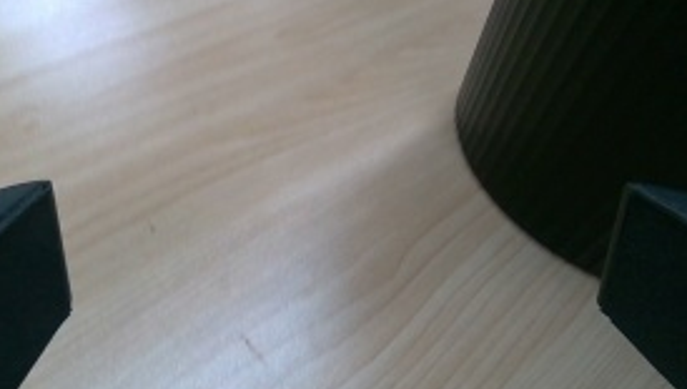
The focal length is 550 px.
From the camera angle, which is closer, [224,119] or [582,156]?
[582,156]

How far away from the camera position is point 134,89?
0.978ft

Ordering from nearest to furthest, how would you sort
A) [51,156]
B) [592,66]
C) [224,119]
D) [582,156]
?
1. [592,66]
2. [582,156]
3. [51,156]
4. [224,119]

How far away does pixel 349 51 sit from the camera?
353mm

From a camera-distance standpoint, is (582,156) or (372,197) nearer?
(582,156)

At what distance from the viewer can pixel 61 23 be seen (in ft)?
1.05

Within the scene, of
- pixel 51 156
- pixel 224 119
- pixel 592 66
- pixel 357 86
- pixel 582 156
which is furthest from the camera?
pixel 357 86

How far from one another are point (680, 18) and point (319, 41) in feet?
0.69

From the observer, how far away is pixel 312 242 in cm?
25.9

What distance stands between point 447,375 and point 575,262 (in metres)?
0.09

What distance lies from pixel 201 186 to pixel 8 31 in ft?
0.53

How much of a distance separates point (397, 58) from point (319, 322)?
19.3 centimetres

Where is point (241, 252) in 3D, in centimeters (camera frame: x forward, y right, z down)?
(24.8, -4.7, 2.7)

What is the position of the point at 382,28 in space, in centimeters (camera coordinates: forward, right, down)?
(37.4, 2.5, -11.1)

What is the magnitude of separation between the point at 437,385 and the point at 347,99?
171 millimetres

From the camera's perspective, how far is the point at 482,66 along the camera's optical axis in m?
0.29

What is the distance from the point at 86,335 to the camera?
8.30 inches

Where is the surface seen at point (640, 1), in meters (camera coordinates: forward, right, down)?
(0.194, 0.100, -0.065)

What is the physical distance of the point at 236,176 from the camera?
0.27m

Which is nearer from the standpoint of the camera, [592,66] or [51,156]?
[592,66]

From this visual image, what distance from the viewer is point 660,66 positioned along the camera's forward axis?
198 millimetres

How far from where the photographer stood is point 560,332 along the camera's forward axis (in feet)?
0.84

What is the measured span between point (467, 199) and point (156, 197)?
0.16m
